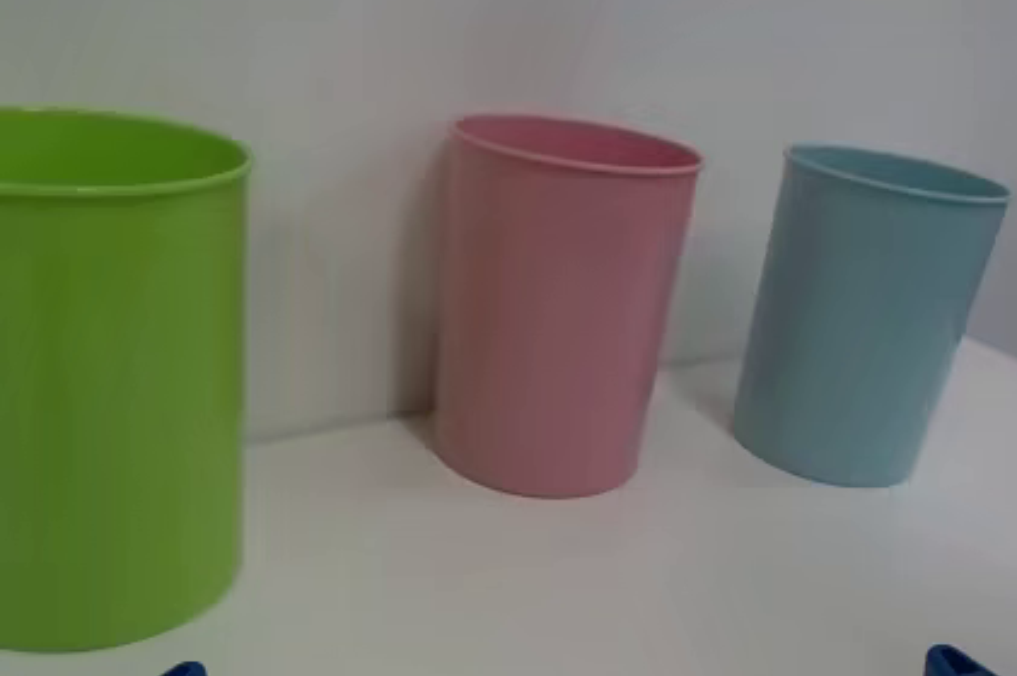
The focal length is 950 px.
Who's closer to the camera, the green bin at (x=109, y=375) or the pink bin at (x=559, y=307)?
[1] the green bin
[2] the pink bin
[1]

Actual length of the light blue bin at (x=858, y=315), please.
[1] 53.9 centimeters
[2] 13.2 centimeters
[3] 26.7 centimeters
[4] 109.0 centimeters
[3]

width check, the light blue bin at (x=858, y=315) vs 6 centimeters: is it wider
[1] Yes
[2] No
[1]

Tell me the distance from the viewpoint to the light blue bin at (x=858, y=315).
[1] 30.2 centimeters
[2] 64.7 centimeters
[2]

